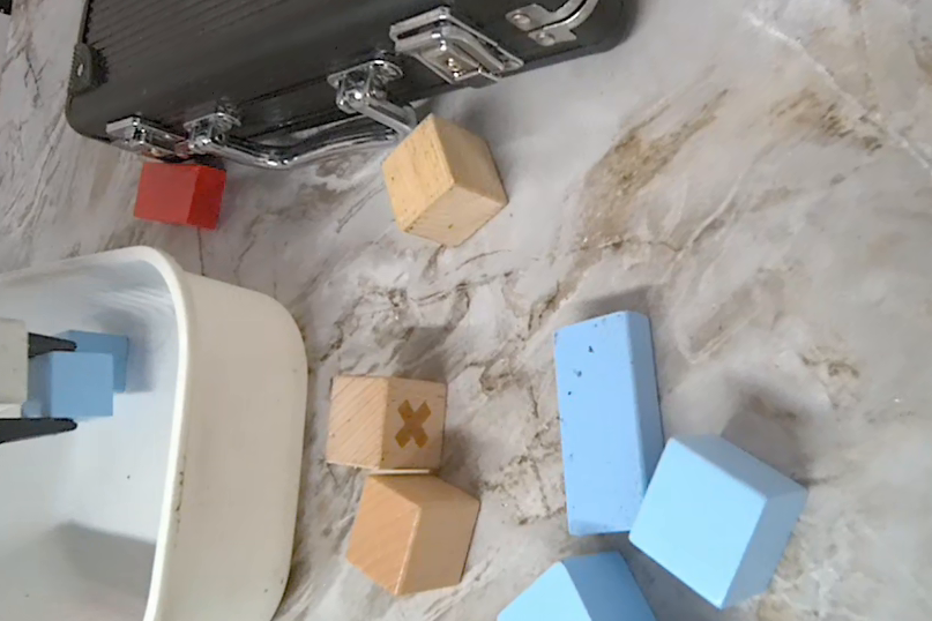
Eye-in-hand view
If the image were cropped to keep only x >= width / 2, would the part of the white bin seen at (107, 537) be cut out?
a) no
b) yes
-> b
Because of the blue block seen at (609, 379), which side of the frame is the risky lane, left or right?
a) left
b) right
-> b
